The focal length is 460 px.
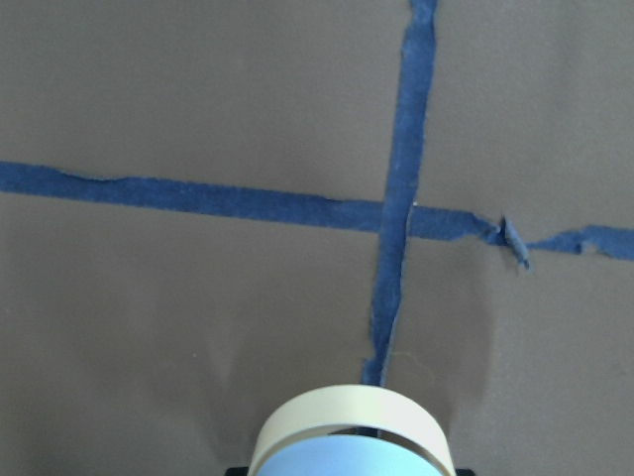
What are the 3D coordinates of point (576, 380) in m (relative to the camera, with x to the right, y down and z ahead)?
(0.086, 0.047, 0.153)

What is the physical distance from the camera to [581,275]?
14.8 centimetres

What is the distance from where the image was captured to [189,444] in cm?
16.2

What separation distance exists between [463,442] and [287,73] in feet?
0.445

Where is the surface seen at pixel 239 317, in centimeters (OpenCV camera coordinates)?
(-2.6, 2.6, 15.4)

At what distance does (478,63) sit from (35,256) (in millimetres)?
156

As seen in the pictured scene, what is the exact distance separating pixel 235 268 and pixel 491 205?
8.5cm

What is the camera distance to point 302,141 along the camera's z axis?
0.145m

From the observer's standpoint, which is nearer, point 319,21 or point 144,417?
point 319,21

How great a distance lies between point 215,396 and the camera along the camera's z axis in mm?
159

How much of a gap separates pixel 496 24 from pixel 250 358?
13.1cm

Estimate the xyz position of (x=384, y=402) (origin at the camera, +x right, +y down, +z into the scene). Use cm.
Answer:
(1.8, 4.3, 12.4)

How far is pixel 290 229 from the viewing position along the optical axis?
149 millimetres

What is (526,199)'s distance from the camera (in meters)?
0.145

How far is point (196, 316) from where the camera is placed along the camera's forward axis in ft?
0.509

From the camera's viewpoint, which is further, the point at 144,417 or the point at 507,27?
the point at 144,417

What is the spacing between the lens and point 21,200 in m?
0.151

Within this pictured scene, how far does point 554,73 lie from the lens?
0.139m

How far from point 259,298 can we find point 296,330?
0.054 feet
